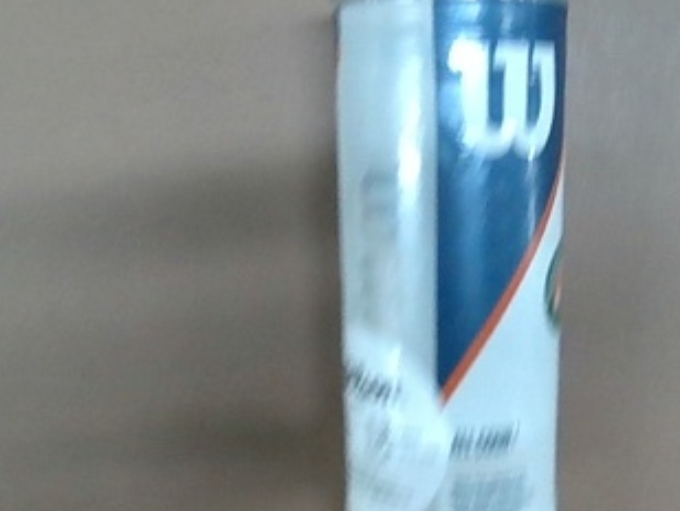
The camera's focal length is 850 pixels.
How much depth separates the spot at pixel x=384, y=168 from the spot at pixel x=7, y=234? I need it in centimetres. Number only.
7.7

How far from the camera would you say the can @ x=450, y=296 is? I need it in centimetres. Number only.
26.5

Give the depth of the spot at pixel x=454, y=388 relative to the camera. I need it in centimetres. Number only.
26.8

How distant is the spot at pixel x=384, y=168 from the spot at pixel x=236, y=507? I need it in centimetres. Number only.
16.8

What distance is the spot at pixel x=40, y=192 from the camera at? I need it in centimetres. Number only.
34.2

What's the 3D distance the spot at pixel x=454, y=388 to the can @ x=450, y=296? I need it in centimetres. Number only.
3.0

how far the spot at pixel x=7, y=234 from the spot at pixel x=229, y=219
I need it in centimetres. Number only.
8.9

